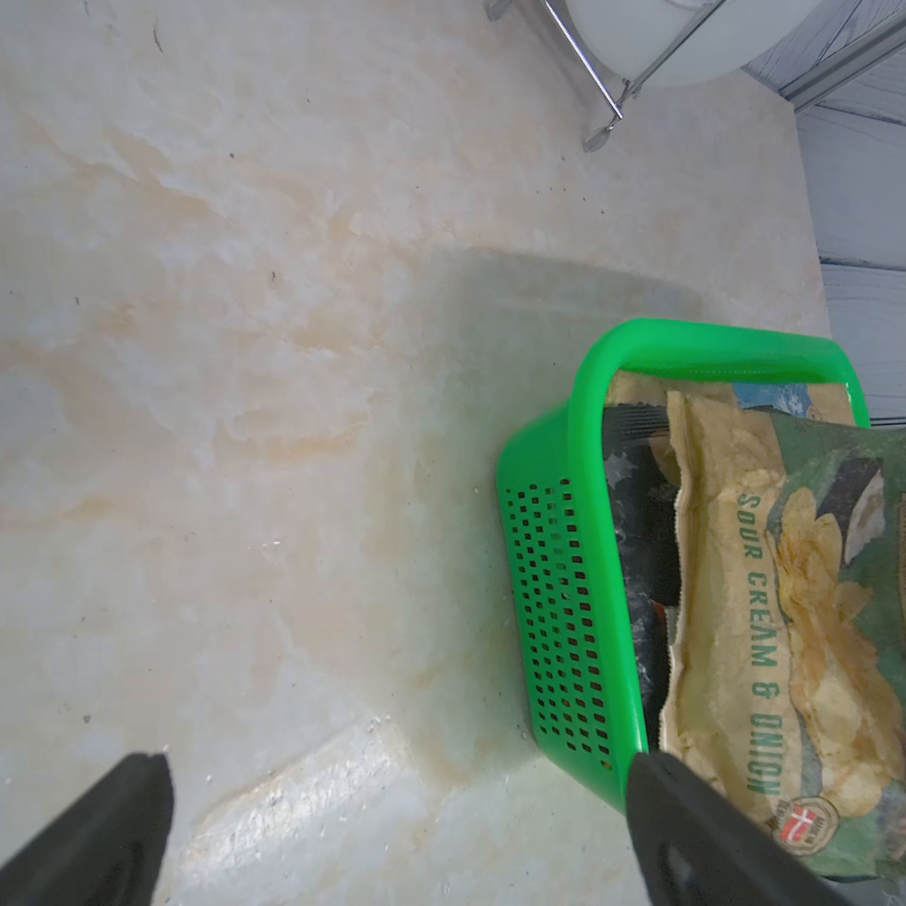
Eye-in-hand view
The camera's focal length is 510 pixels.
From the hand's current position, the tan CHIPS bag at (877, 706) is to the right.
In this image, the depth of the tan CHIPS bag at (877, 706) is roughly 221 millimeters.
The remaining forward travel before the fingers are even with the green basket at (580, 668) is 119 millimeters.
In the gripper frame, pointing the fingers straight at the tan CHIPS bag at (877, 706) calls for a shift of 216 millimeters right and 95 millimeters down.
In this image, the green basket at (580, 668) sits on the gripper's right.
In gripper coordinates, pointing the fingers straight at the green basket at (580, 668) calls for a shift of 96 millimeters right and 101 millimeters down.
